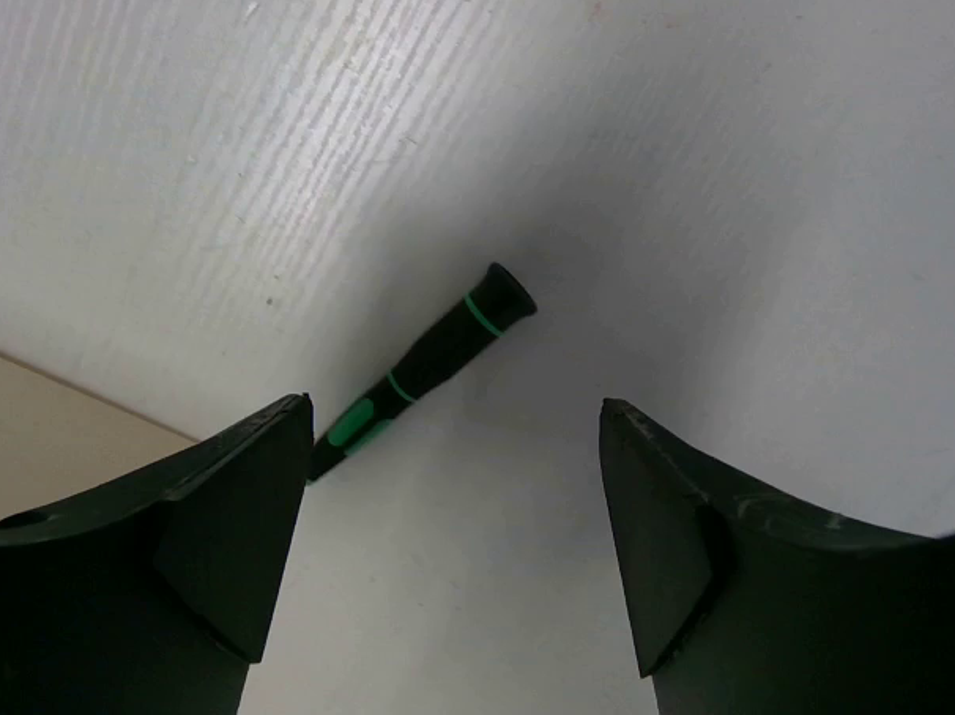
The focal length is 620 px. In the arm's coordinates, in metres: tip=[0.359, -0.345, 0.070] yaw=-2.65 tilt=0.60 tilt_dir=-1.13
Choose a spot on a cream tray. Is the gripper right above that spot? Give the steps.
Cream tray: at (62, 414)
Spot straight below the gripper: (454, 358)
Error right in the picture: about -0.129 m
Error up in the picture: about -0.021 m
Picture right, in the arm's axes = (cos(yaw), sin(yaw)) = (cos(-2.65), sin(-2.65)) = (-0.882, -0.472)
Picture up, in the arm's axes = (-sin(yaw), cos(yaw)) = (0.472, -0.882)
Move = error right * picture right + error up * picture up = -0.129 * (-0.882, -0.472) + (-0.021) * (0.472, -0.882) = (0.104, 0.079) m
Goal = tip + move = (0.359, -0.345) + (0.104, 0.079) = (0.463, -0.266) m
Distance to move = sqrt(0.104^2 + 0.079^2) = 0.131 m
Lined up (within 0.02 m)? 0.131 >= 0.02, so no
